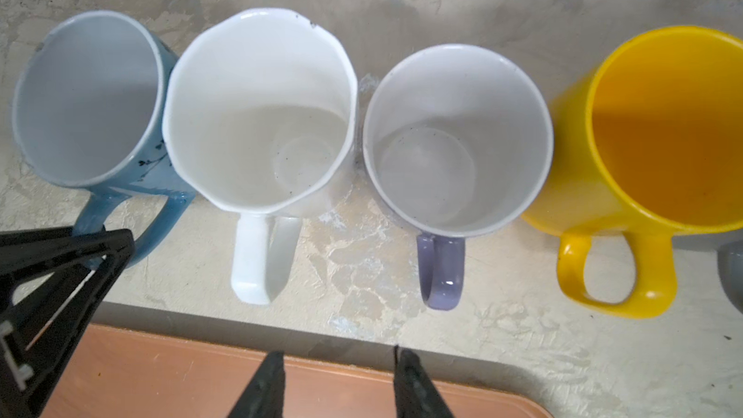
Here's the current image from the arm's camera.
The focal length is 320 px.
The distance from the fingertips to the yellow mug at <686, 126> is 208 millimetres.
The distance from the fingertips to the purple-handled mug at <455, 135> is 183 millimetres.
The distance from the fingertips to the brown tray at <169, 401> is 196 millimetres.
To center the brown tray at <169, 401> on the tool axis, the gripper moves 119 millimetres to the left and 135 millimetres down.
